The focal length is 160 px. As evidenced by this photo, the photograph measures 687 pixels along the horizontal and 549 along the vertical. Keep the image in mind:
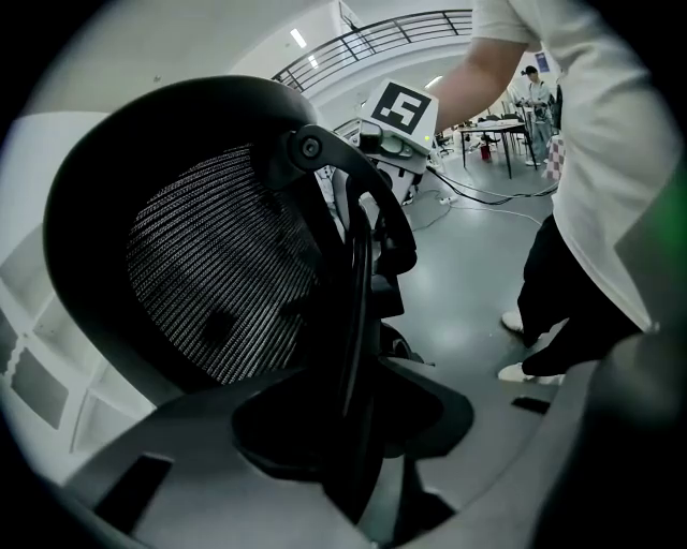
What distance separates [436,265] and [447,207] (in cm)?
105.2

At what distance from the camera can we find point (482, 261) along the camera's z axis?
111.7 cm

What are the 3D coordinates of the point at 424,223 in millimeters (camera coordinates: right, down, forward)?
(1002, -634, 1890)

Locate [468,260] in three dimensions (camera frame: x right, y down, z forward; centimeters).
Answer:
(106.7, -11.6, 120.7)

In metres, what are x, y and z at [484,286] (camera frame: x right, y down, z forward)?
(1.030, 0.101, 0.981)

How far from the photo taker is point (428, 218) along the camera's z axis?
75.64 inches

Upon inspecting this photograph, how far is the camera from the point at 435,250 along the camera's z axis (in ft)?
4.918

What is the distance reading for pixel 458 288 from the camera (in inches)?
43.53

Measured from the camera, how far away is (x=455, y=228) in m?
1.524

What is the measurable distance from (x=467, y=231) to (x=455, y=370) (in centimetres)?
134.4

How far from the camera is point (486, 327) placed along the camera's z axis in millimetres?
810

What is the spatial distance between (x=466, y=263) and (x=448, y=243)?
0.327m

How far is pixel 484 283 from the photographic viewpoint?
99.6cm

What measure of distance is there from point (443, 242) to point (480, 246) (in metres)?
0.365

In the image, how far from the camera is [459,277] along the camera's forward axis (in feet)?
3.806

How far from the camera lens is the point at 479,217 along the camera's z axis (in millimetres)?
1427
